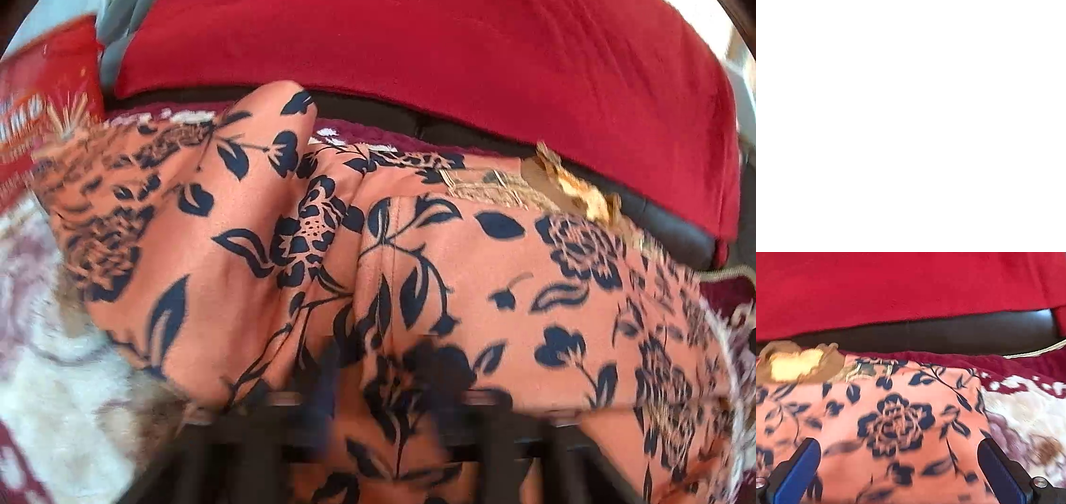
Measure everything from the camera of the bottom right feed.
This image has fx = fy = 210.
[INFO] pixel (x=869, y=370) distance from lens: 25 cm.
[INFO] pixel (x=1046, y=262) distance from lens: 29 cm.
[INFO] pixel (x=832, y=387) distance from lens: 22 cm.
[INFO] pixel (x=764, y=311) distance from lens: 35 cm.
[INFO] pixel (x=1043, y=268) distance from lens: 30 cm.
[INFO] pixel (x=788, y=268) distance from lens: 33 cm.
